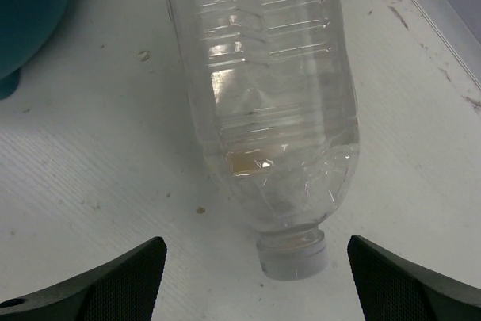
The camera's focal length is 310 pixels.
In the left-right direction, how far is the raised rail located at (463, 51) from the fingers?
Should be 14.8 cm right.
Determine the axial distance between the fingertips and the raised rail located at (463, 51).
The raised rail located at (463, 51): 13.9 cm.
